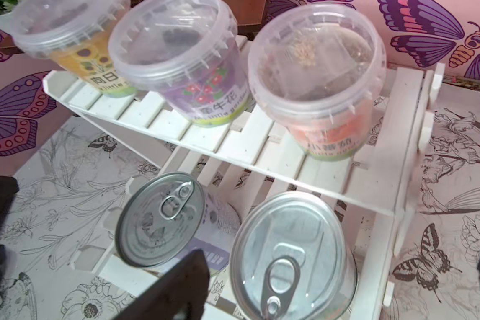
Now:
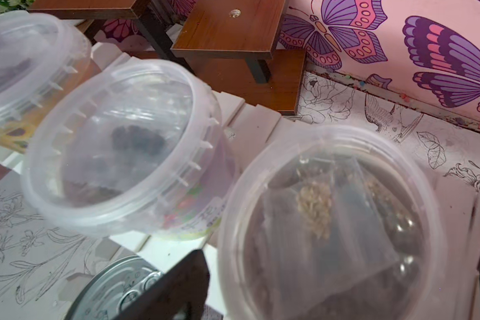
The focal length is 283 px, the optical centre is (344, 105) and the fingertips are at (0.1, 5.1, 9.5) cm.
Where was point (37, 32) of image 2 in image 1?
out of view
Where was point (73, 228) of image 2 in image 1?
[144, 82]
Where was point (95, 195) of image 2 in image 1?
[158, 59]
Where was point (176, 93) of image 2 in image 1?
[204, 7]
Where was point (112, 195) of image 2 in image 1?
[171, 57]
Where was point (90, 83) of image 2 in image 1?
[138, 8]
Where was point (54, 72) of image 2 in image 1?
[108, 7]
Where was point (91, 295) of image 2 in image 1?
[136, 205]
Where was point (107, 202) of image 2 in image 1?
[168, 61]
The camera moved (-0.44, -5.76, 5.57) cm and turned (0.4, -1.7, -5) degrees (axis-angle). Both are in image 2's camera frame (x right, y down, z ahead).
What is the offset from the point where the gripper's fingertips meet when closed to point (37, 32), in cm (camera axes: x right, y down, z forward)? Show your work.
Same point in image 1: out of view, so can't triangulate
Depth ≈ 15.1 cm
Right of the camera ≈ -16.4 cm
Down from the camera ≈ -3.6 cm
From the fingertips = (right, down, depth) − fingertips = (-16.4, -3.6, 15.1) − (0.1, 5.1, 9.5) = (-16.5, -8.7, 5.6) cm
Is that point where the fingertips would close? no
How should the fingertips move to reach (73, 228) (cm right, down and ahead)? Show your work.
Same point in image 1: (144, 82)
Lens distortion: small
Without the rotation = (144, 82) rotated by (-0.4, 1.7, 5) degrees = (159, 68)
Shift in y = 68 − 228 = -160 px
Pixels from centre = 68 − 105 = -37 px
Depth = (focal length × move down − pixels from centre × move ahead) / shift = (283 × (-5.76) − (-37) × 5.57) / (-160) = (-1630.08 − (-206.09)) / (-160) = -1423.99 / (-160) = 8.9 cm
Right of the camera ≈ -8.5 cm
Down from the camera ≈ 3.6 cm
From the fingertips = (right, down, depth) − fingertips = (-8.5, 3.6, 8.9) − (0.1, 5.1, 9.5) = (-8.6, -1.5, -0.6) cm
Is that point where the fingertips would close? no
